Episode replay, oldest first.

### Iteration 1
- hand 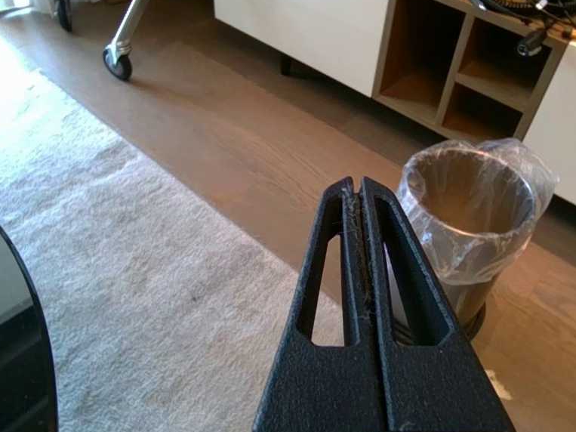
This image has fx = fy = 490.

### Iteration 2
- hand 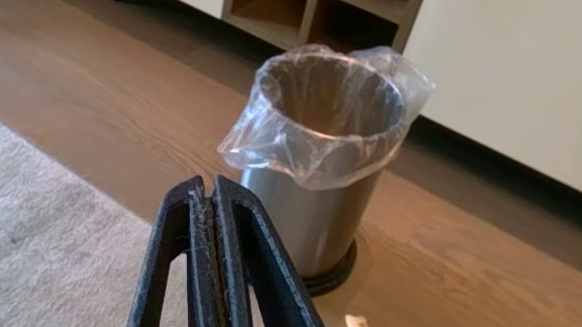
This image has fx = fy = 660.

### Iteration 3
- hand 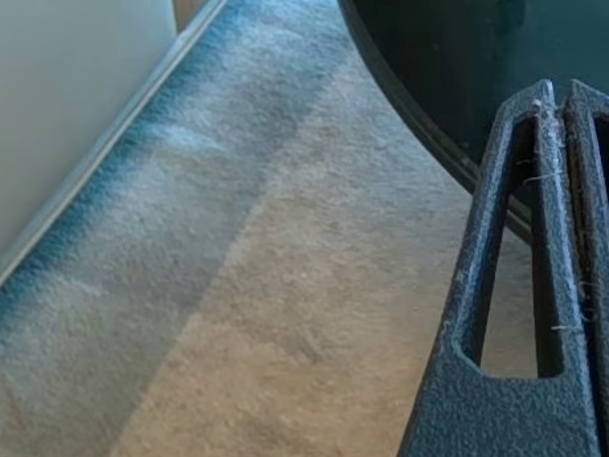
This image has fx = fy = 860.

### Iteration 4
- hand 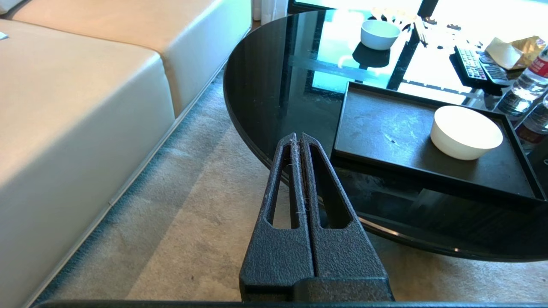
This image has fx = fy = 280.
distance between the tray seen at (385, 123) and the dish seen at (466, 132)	0.15 m.
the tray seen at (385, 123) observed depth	0.58 m.
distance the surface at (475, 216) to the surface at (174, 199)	0.84 m.
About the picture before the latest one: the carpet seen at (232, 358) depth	0.94 m.
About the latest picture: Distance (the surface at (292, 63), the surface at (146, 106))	0.43 m.
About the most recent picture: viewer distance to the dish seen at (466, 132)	0.52 m.
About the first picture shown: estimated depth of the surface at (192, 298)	0.95 m.
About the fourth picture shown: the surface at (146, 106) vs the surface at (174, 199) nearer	The surface at (146, 106).
